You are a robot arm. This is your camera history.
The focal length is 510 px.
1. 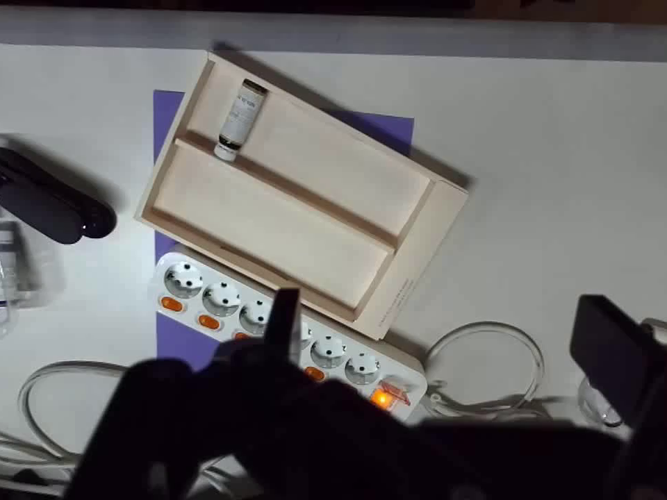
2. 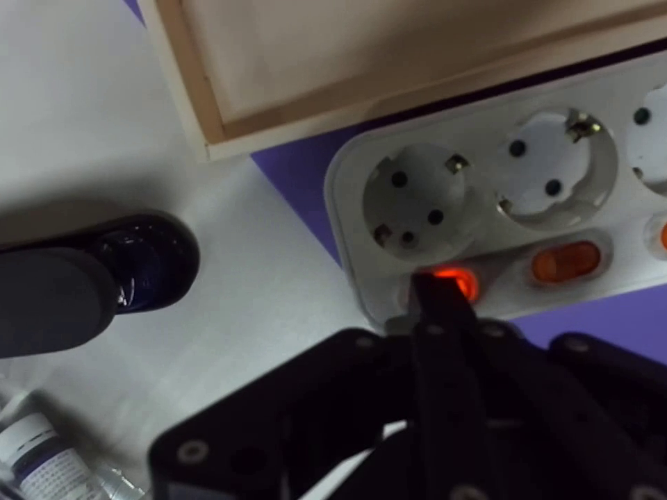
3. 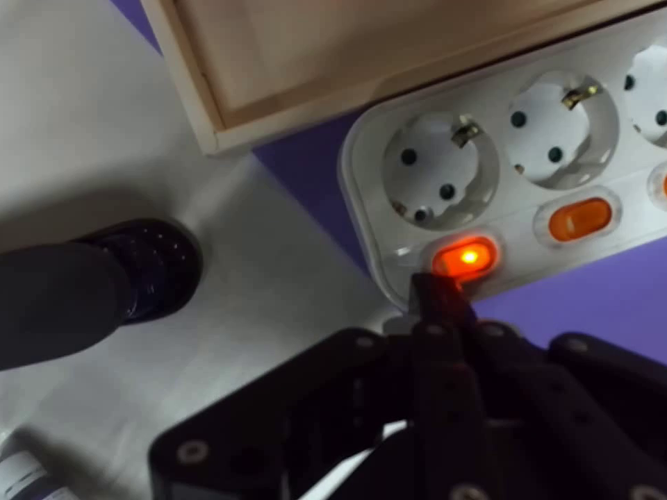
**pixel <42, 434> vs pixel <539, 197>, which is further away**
pixel <42, 434>

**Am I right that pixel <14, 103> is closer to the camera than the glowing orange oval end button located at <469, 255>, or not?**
no

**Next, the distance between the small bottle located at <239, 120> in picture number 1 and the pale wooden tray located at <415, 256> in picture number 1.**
21.9 centimeters

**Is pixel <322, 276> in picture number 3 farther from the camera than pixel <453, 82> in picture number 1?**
no

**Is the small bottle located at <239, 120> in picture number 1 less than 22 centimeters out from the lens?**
no

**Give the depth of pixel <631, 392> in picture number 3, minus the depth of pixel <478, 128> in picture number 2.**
-5.2 centimeters

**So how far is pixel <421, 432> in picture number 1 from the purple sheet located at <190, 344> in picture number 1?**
53.9 centimeters

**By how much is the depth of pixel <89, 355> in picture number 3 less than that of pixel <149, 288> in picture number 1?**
31.8 centimeters

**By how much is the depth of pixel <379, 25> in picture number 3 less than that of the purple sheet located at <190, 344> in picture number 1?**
39.2 centimeters

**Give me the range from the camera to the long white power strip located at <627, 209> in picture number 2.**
16.1 centimeters

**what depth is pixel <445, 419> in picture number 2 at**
8.7 centimeters

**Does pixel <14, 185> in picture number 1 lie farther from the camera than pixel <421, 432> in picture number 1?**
yes

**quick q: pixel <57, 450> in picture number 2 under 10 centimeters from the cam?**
no

